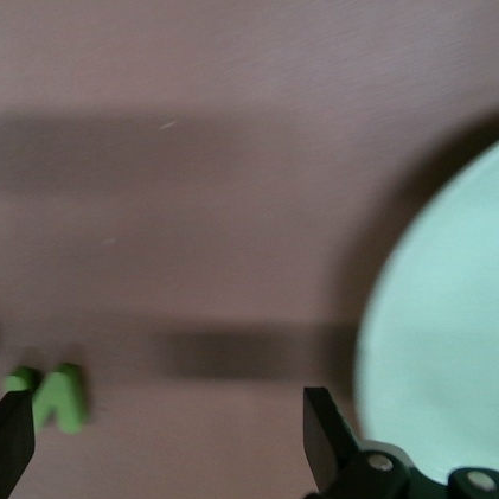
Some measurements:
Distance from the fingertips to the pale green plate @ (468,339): twelve centimetres.
